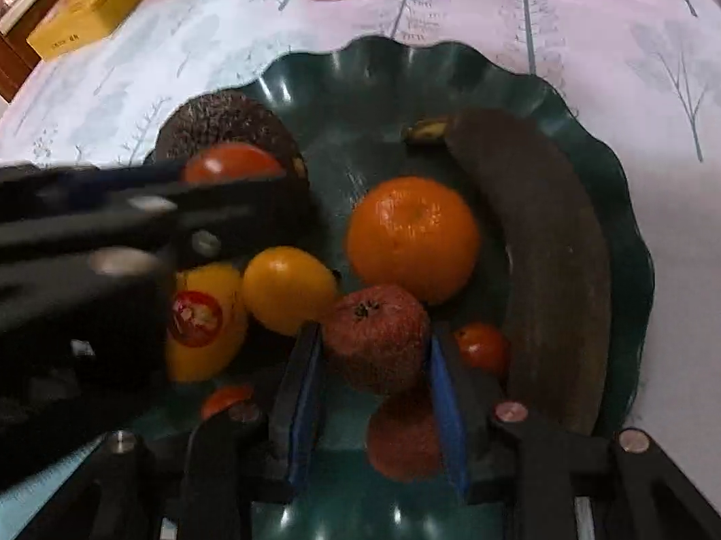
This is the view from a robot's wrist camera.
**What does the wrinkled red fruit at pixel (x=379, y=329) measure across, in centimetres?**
In reality, the wrinkled red fruit at pixel (x=379, y=329) is 2.8 centimetres wide.

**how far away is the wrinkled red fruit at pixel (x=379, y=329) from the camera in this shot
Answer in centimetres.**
Measured from the camera, the wrinkled red fruit at pixel (x=379, y=329) is 10.3 centimetres away.

